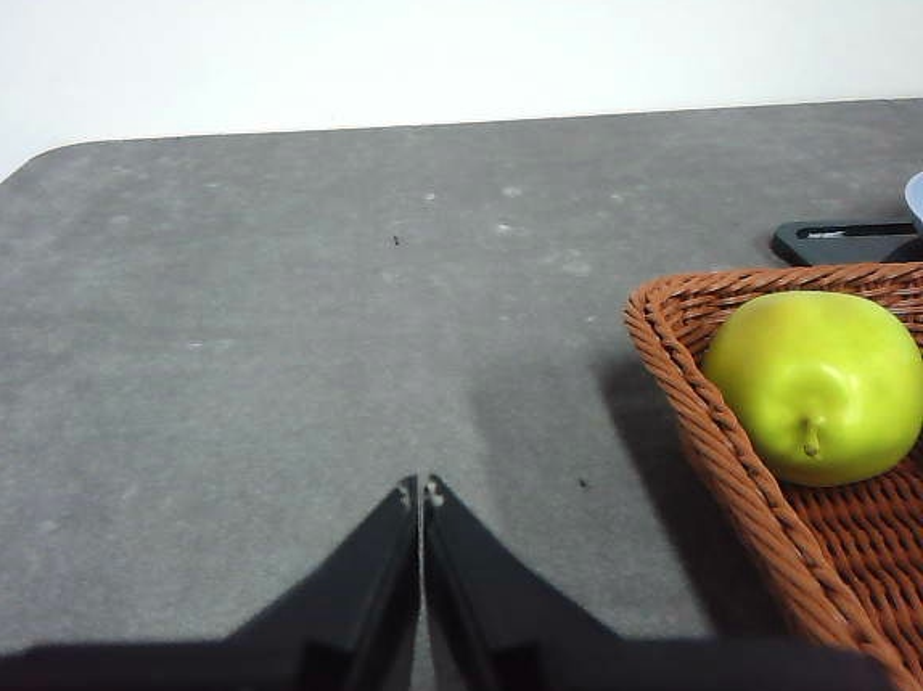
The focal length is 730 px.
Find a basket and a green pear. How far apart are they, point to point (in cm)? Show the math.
Basket: at (730, 481), depth ~ 21.5 cm
Green pear: at (814, 384), depth ~ 23.4 cm
Gap across the image ~ 4.4 cm
Depth gap = 23.4 - 21.5 = 1.9 cm
Total distance = sqrt(gap across the image**2 + depth gap**2) = sqrt(4.4**2 + 1.9**2) = 4.8 cm
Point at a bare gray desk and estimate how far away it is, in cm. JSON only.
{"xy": [250, 322], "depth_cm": 42.1}
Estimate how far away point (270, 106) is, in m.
0.708
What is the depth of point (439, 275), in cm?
46.1
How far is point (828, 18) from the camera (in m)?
0.699
